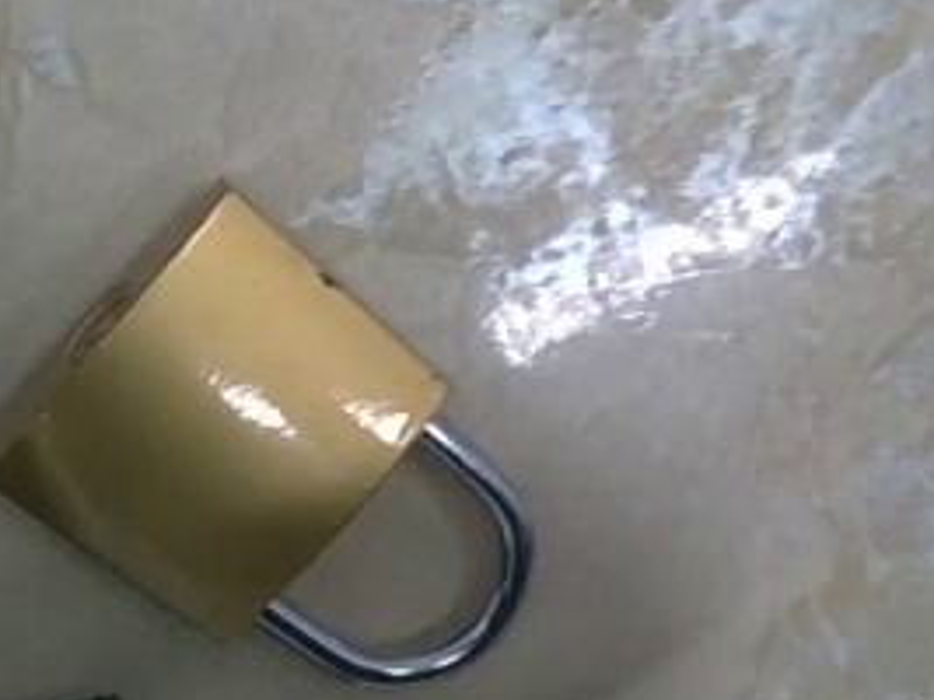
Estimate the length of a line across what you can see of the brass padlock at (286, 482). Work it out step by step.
Actual size ≈ 3.5 cm
Endpoints: (176, 607), (406, 348)
Apparent size = √((406 − 176)² + (607 − 348)²) = 346 px
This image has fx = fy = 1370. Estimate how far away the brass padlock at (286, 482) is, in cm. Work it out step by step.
Distance from the camera = focal length × actual size / apparent size = 1370 × 3.5 / 346 = 13.9 cm
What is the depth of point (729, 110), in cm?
15.5
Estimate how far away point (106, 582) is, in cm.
14.6
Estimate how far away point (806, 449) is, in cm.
17.3
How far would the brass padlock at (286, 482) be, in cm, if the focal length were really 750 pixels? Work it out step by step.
Distance from the camera = focal length × actual size / apparent size = 750 × 3.5 / 346 = 7.6 cm
